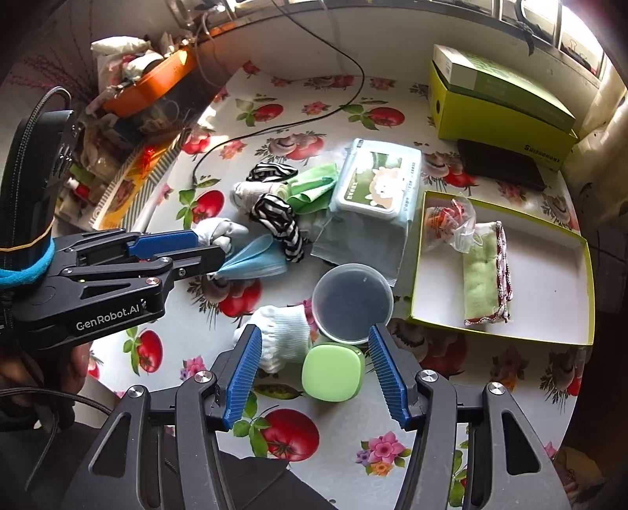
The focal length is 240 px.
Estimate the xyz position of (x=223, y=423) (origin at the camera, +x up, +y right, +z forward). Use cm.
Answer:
(-5.2, -3.0, 6.4)

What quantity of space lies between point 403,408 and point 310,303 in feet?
0.676

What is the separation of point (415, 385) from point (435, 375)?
0.010m

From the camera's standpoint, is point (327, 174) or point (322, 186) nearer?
point (322, 186)

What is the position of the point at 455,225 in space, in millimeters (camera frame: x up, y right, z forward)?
(46, 157, 232)

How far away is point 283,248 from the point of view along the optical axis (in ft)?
0.921

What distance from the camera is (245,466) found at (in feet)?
0.669

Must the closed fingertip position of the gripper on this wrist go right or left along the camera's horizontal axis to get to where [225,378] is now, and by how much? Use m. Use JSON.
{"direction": "left", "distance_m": 0.034}

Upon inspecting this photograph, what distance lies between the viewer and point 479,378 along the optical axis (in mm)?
196

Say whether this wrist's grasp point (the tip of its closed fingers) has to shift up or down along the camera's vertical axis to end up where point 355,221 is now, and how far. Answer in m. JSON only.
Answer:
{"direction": "up", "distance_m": 0.081}

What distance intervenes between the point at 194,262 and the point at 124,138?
2.293ft

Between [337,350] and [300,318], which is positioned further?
[300,318]

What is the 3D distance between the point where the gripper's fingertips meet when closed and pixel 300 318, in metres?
0.103

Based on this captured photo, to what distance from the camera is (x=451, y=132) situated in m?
0.300

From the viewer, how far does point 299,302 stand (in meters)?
0.274

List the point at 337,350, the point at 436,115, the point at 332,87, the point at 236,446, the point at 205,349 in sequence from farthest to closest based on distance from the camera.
the point at 332,87 > the point at 436,115 > the point at 205,349 > the point at 236,446 > the point at 337,350

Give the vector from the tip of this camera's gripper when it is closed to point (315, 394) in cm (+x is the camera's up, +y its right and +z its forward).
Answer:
(-6.9, 0.0, 4.9)

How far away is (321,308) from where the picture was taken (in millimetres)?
206

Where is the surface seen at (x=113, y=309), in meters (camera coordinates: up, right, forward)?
(-0.018, -0.086, 0.076)

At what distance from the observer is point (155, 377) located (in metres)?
0.277

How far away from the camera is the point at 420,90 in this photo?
37.9cm

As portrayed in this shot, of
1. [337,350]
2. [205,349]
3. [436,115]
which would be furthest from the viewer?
[436,115]

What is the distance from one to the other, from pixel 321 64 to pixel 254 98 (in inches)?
6.96

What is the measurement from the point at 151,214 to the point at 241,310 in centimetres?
34.1

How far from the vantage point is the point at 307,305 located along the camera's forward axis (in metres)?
0.271

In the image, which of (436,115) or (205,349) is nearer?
(205,349)

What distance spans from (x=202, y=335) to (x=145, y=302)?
220mm
